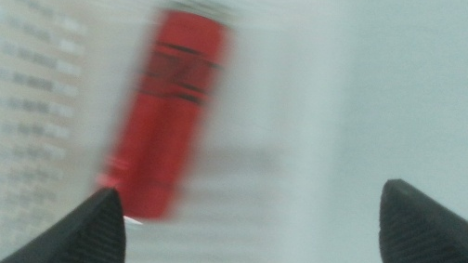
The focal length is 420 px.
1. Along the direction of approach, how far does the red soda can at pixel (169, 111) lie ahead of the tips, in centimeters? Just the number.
15.1
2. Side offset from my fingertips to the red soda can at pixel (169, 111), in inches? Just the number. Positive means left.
1.9
